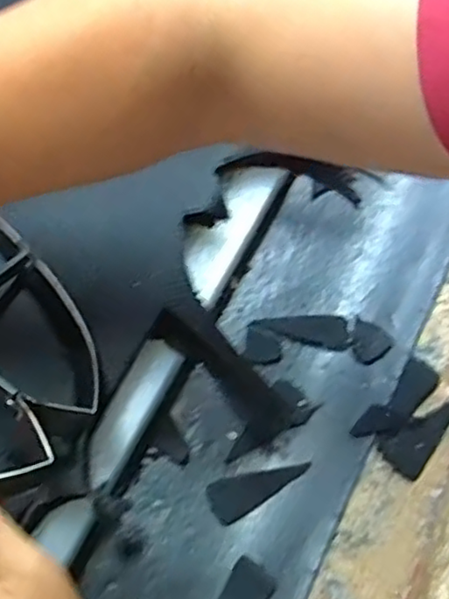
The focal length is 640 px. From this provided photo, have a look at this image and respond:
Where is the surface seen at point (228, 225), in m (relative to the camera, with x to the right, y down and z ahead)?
(0.002, -0.055, 0.470)

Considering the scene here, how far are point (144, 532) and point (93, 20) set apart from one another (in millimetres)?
321

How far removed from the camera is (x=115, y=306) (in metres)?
0.424

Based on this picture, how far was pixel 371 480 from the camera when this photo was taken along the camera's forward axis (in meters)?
0.430

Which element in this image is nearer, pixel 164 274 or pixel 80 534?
pixel 80 534

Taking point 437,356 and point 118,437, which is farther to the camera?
point 437,356

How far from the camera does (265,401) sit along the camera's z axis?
0.426m

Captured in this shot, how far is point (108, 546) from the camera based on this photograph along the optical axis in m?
0.426

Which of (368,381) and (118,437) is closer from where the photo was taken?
(118,437)

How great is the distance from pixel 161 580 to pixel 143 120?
11.67 inches

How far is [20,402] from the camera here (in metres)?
0.343

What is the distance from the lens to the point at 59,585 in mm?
315

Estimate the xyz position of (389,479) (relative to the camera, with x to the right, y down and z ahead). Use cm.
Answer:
(10.5, 11.6, 43.1)

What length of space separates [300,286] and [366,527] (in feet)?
0.571

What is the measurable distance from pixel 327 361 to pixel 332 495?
0.304ft

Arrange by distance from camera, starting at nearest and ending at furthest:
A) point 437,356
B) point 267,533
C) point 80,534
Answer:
point 80,534 → point 267,533 → point 437,356

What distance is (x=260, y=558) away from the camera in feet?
1.369

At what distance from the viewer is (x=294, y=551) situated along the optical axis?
413mm

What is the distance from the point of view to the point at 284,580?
0.408 m

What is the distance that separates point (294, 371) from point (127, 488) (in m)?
0.143

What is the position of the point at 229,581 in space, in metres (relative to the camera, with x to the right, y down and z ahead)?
(0.002, 0.179, 0.417)

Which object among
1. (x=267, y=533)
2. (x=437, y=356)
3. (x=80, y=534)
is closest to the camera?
(x=80, y=534)

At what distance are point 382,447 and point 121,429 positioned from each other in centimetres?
17.2
